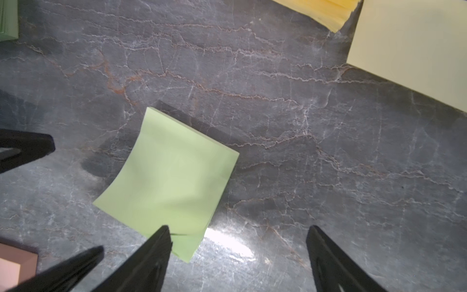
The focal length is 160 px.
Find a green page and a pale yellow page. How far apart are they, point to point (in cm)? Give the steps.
Green page: pixel (167, 187), depth ≈ 13.3 cm
Pale yellow page: pixel (409, 44), depth ≈ 11.9 cm
Difference in the image plane ≈ 20.7 cm
Depth difference = 13.3 - 11.9 = 1.4 cm
Straight-line distance = √(difference in the image plane² + depth difference²) = √(20.7² + 1.4²) = 20.7 cm
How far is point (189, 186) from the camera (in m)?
0.132
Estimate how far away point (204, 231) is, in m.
0.131
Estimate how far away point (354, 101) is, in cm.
12.4
